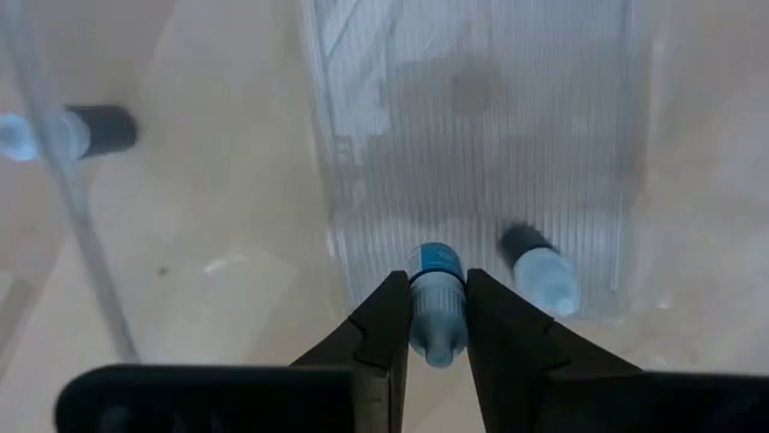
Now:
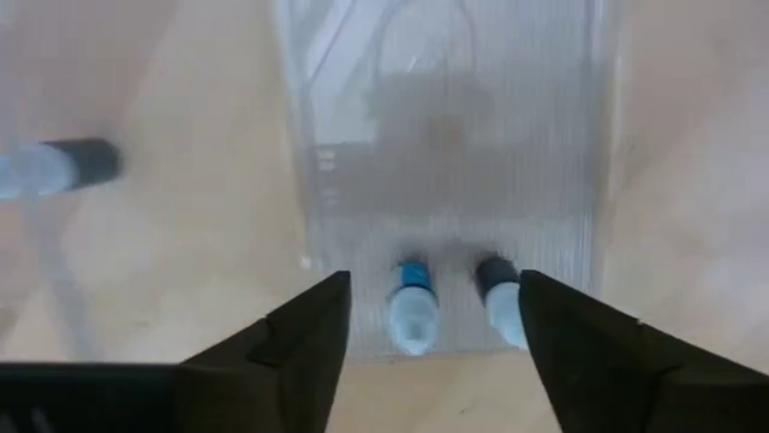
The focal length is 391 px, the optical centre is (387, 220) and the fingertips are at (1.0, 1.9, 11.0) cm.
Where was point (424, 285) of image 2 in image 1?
[448, 269]
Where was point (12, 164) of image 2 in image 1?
[35, 127]
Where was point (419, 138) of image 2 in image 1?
[438, 121]
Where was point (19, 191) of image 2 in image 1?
[40, 154]
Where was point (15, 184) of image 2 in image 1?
[36, 147]
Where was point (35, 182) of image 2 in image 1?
[56, 146]
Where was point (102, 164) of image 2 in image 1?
[119, 131]
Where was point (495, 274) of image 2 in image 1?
[523, 241]
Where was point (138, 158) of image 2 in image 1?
[154, 127]
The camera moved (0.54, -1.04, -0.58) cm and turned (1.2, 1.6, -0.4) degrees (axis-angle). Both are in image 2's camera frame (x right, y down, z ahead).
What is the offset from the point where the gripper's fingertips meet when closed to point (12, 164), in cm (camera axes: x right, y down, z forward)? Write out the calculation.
Same point in image 1: (35, 127)
Lens distortion: small
Corrected for the turn = (35, 127) rotated by (-1.2, -1.6, 0.4) degrees = (17, 131)
Shift in y = 131 - 164 = -33 px
Pixels from centre = 131 - 220 = -89 px
Depth = (focal length * move down - pixels from centre * move ahead) / shift = (391 * (-1.04) - (-89) * (-0.58)) / (-33) = (-406.64 - 51.62) / (-33) = -458.26 / (-33) = 13.9 cm
Right of the camera ≈ -13.5 cm
Down from the camera ≈ -2.0 cm
Offset = (right, down, depth) - fingertips = (-13.5, -2.0, 13.9) - (1.0, 1.9, 11.0) = (-14.5, -3.9, 2.9) cm
Would closing now pinch that exact spot? no
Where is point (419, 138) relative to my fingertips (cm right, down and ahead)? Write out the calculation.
Same point in image 1: (438, 121)
Lens distortion: small
Corrected for the turn = (438, 121) rotated by (-1.2, -1.6, 0.4) degrees = (427, 130)
Shift in x = 427 - 419 = 8 px, too small to triangulate
Depth by eye ≈ 15.9 cm
Right of the camera = (x - centre x) * depth / focal length = (419 - 387) * 15.9 / 391 = 1.3 cm
Down from the camera = (y - centre y) * depth / focal length = (138 - 220) * 15.9 / 391 = -3.3 cm
Offset = (right, down, depth) - fingertips = (1.3, -3.3, 15.9) - (1.0, 1.9, 11.0) = (0.3, -5.2, 4.9) cm
Would closing now pinch that exact spot? no
